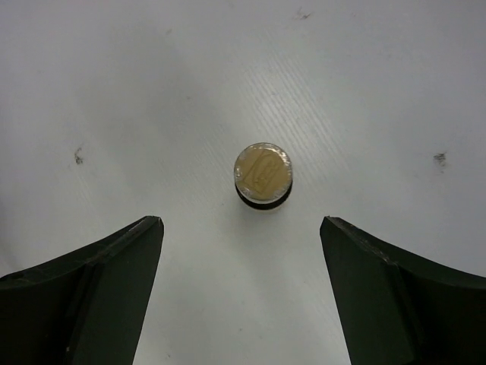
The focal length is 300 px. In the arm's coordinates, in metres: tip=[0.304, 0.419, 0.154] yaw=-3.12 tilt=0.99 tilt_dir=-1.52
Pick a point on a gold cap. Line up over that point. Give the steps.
Gold cap: at (263, 165)
Where the gripper would land: (251, 222)
Error right in the picture: about 0.012 m
Error up in the picture: about 0.027 m
Picture right, in the arm's axes = (cos(yaw), sin(yaw)) = (cos(-3.12), sin(-3.12)) = (-1.000, -0.022)
Picture up, in the arm's axes = (-sin(yaw), cos(yaw)) = (0.022, -1.000)
Move = error right * picture right + error up * picture up = 0.012 * (-1.000, -0.022) + 0.027 * (0.022, -1.000) = (-0.011, -0.027) m
New position = tip + move = (0.304, 0.419) + (-0.011, -0.027) = (0.293, 0.392) m
Distance to move = sqrt((-0.011)^2 + (-0.027)^2) = 0.029 m
Lined up already (within 0.02 m)? 0.029 >= 0.02, so no
